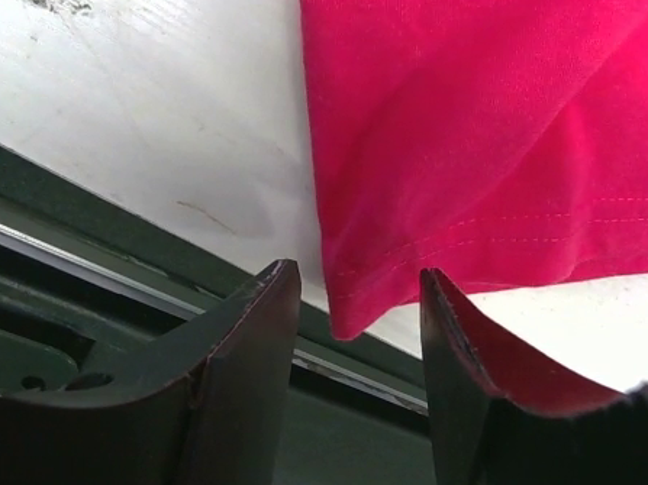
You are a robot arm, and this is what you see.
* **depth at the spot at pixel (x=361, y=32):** 127 mm.
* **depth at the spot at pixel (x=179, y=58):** 130 mm.
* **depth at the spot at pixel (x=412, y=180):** 138 mm.
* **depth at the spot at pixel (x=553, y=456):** 46 mm.
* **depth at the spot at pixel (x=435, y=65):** 132 mm.
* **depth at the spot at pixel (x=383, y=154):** 137 mm.
